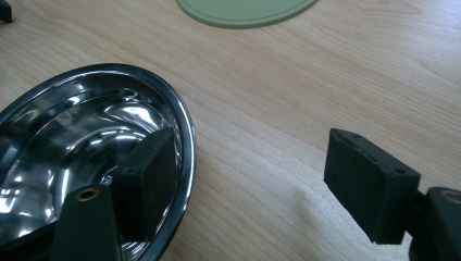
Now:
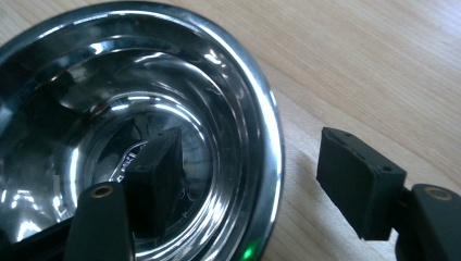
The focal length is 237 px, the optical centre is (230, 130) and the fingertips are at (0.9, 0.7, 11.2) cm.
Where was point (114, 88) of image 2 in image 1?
[93, 127]
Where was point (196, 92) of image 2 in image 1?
[152, 124]
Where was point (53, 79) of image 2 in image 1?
[46, 125]
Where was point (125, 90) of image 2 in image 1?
[102, 128]
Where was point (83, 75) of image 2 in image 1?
[69, 120]
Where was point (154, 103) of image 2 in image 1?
[120, 135]
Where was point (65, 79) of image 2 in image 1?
[54, 124]
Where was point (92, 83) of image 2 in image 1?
[76, 125]
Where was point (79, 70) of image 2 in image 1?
[66, 116]
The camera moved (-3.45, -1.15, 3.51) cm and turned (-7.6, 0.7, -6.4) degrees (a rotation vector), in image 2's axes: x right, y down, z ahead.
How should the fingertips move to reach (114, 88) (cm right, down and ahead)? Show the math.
Same point in image 1: (93, 127)
Lens distortion: small
With the camera's turn undone = (93, 127) rotated by (7.6, -0.7, 6.4) degrees = (90, 79)
Disparity in x = 90 - 114 = -24 px
Pixels from centre = 90 - 230 = -140 px
Depth = (focal length × move right - pixels from centre × move ahead) / disparity = (237 × (-3.45) - (-140) × 3.51) / (-24) = (-817.65 - (-491.4)) / (-24) = -326.25 / (-24) = 13.6 cm
Right of the camera = (x - centre x) × depth / focal length = (114 - 230) × 13.6 / 237 = -6.7 cm
Down from the camera = (y - centre y) × depth / focal length = (88 - 130) × 13.6 / 237 = -2.4 cm
Offset = (right, down, depth) - fingertips = (-6.7, -2.4, 13.6) - (0.9, 0.7, 11.2) = (-7.6, -3.1, 2.4) cm
Between the fingers? no
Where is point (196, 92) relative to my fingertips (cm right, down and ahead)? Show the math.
Same point in image 1: (152, 124)
Lens distortion: small
With the camera's turn undone = (152, 124) rotated by (7.6, -0.7, 6.4) degrees = (151, 83)
Disparity in x = 151 - 196 = -45 px
Pixels from centre = 151 - 230 = -79 px
Depth = (focal length × move right - pixels from centre × move ahead) / disparity = (237 × (-3.45) - (-79) × 3.51) / (-45) = (-817.65 - (-277.29)) / (-45) = -540.36 / (-45) = 12.0 cm
Right of the camera = (x - centre x) × depth / focal length = (196 - 230) × 12.0 / 237 = -1.7 cm
Down from the camera = (y - centre y) × depth / focal length = (92 - 130) × 12.0 / 237 = -1.9 cm
Offset = (right, down, depth) - fingertips = (-1.7, -1.9, 12.0) - (0.9, 0.7, 11.2) = (-2.6, -2.6, 0.8) cm
Between the fingers? no
